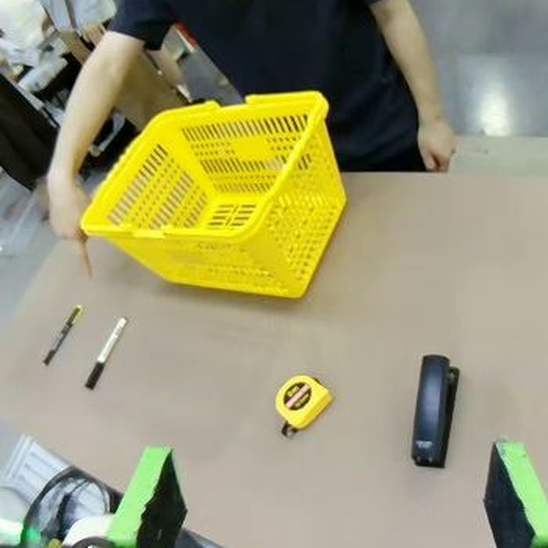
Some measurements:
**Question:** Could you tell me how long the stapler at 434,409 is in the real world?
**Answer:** Approx. 120 mm

